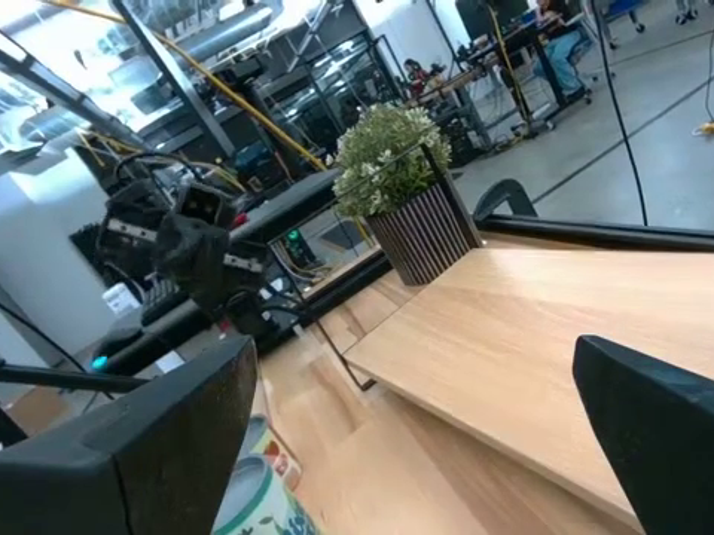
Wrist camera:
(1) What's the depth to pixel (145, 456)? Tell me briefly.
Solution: The estimated depth of pixel (145, 456) from the camera is 0.06m.
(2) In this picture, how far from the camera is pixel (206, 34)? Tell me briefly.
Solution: The distance from the camera to pixel (206, 34) is 4.09m.
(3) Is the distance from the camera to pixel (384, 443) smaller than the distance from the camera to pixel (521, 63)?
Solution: Yes.
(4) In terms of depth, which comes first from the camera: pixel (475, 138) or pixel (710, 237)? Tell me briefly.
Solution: Of the two, pixel (475, 138) and pixel (710, 237), the one nearest the camera is pixel (710, 237).
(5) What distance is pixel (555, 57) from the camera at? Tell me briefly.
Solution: The depth of pixel (555, 57) is 4.19m.
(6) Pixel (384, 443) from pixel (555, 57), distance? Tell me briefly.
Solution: The Euclidean distance from pixel (384, 443) to pixel (555, 57) measures 4.62m.
